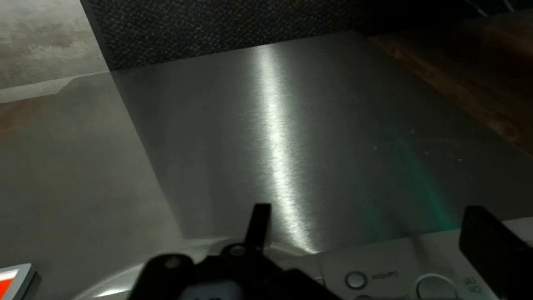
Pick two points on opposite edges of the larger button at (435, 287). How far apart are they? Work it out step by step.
Physical size ~ 2.1 cm
Edge pixels: (416, 287), (454, 288)
Size in the image = sqrt((454 - 416)**2 + (288 - 287)**2) = 38 px
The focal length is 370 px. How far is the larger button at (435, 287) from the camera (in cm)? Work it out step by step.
Distance = focal length * physical size / size in the image = 370 * 2.1 / 38 = 20.4 cm
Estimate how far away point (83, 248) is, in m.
0.289
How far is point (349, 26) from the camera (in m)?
0.842
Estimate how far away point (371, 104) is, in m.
0.448
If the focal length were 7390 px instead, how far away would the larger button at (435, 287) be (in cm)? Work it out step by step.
Distance = focal length * physical size / size in the image = 7390 * 2.1 / 38 = 408.4 cm
